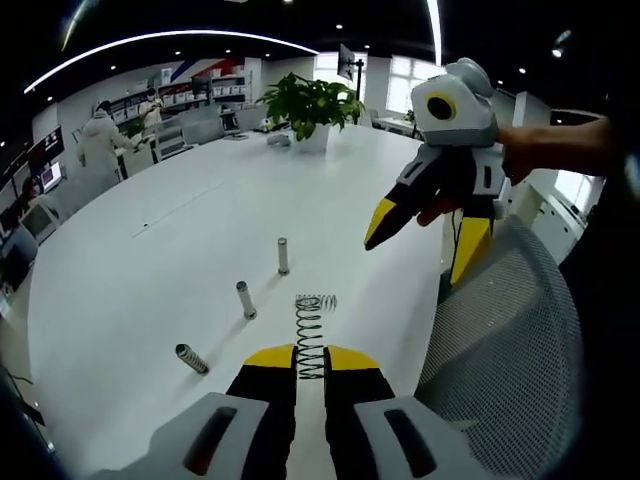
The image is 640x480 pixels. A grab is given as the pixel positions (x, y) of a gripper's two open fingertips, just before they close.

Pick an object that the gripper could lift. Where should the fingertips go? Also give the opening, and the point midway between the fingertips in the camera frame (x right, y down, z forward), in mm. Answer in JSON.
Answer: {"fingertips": [[275, 245], [293, 271]], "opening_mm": 57, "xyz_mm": [-43, 11, 286]}

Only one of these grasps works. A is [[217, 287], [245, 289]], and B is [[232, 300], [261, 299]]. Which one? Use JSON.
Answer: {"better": "B", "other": "finger_hits_object"}

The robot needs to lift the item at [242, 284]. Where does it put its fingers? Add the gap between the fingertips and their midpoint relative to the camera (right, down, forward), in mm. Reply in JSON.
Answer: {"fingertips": [[231, 300], [262, 302]], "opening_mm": 37, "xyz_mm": [-77, 59, 228]}

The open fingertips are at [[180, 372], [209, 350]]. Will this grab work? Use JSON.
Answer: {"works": true}

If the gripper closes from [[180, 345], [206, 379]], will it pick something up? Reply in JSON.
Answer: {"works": true}

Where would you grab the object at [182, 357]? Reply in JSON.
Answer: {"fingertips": [[174, 354], [216, 367]]}

